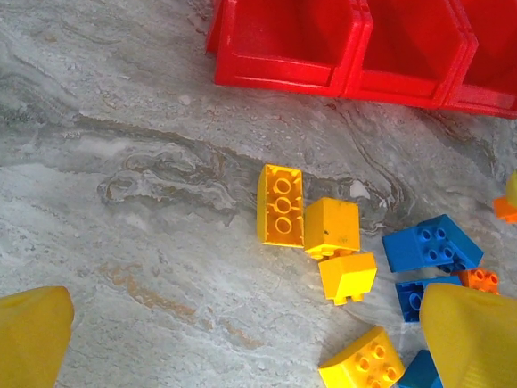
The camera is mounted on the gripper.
(1) Which horizontal direction does the yellow brick @ (280, 189) take toward the blue lego @ (436, 243) in this image, right or left?
Solution: right
(2) Assume the blue brick @ (420, 375) stays where it is. Does the gripper need to move right to align with it? True or false?
Solution: true
(3) Does the gripper move toward the orange lego @ (483, 280) when it travels right? True or false?
Solution: true
(4) To place the orange lego @ (483, 280) at the yellow brick @ (280, 189), would a person move it down or up in the picture?
Solution: up
(5) If someone slid the blue brick @ (420, 375) over to the yellow brick @ (280, 189), would it travel up or down in the frame?
Solution: up
